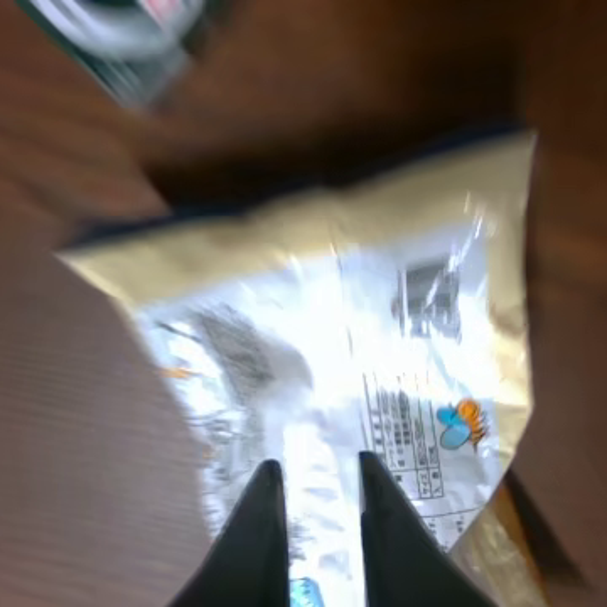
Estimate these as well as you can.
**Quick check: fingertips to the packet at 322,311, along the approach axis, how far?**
9.7 cm

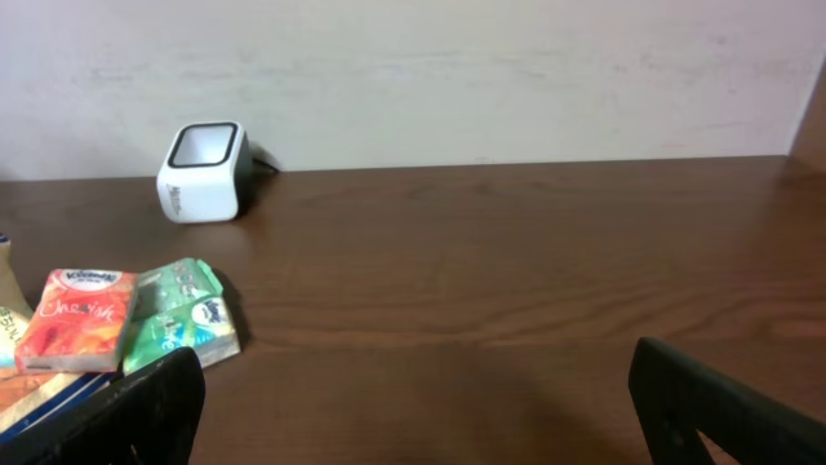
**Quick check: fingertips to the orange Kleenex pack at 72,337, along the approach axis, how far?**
13.5 cm

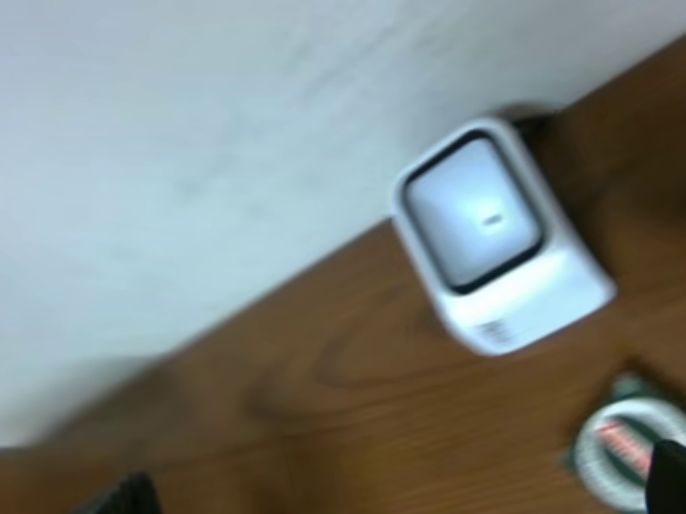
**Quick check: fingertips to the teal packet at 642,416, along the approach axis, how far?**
18.5 cm

